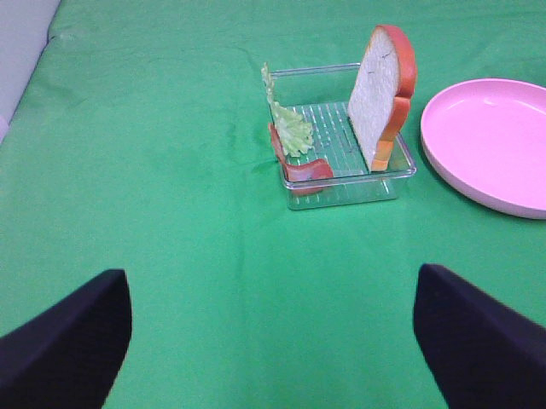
Prompt: What's the depth of pixel x=416, y=374 in this frame? In centimeters, please. Format: JSON
Response: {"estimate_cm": 34.0}

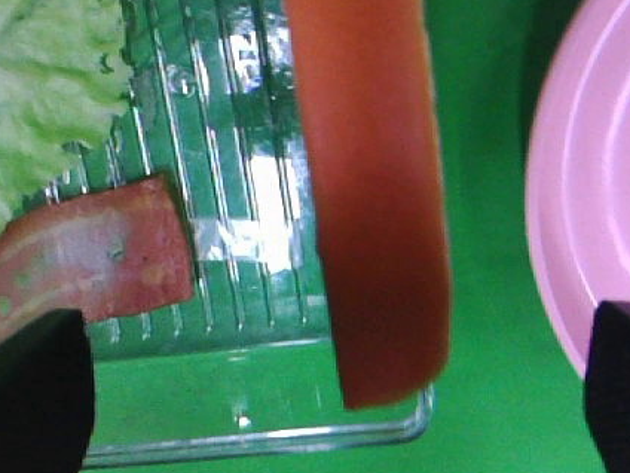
Prompt: What's the depth of pixel x=592, y=85 in this frame? In centimeters, please. Format: JSON
Response: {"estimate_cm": 21.2}

